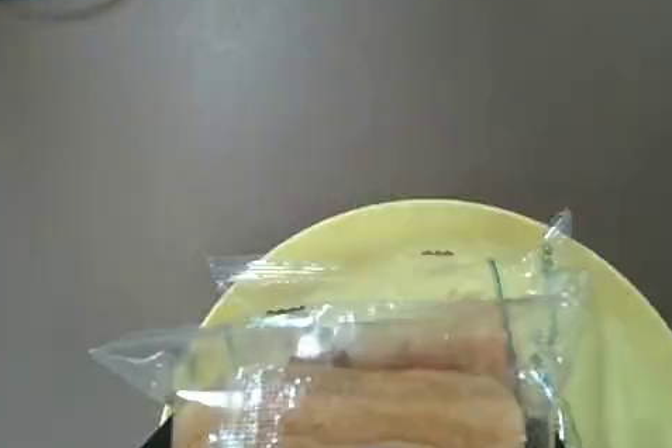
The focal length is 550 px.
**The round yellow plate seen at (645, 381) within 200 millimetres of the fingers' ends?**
yes

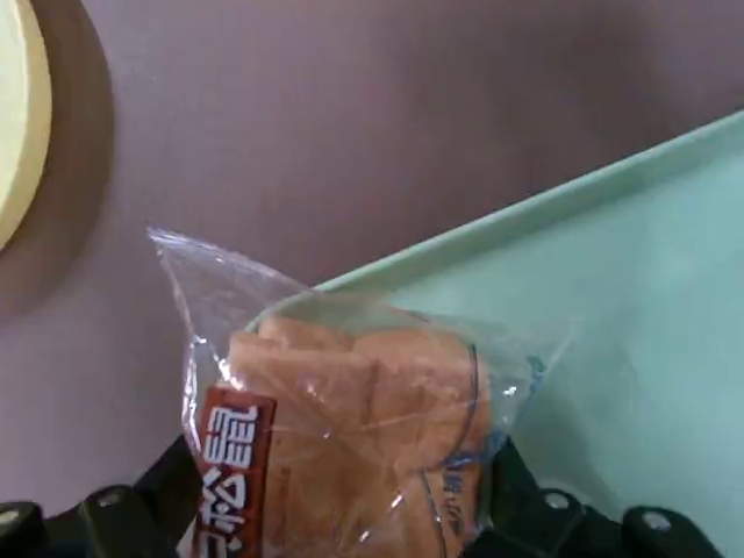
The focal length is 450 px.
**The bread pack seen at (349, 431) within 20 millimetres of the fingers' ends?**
no

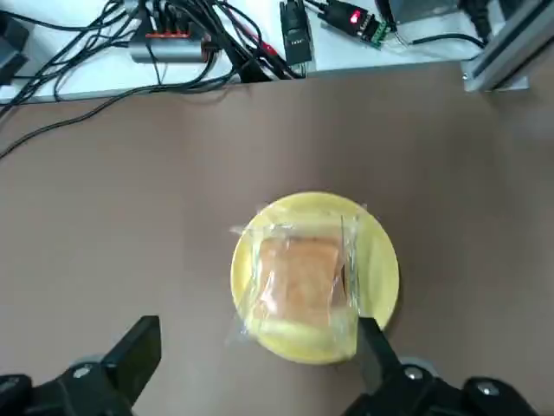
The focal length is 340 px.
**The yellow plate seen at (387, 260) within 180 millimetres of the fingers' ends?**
no

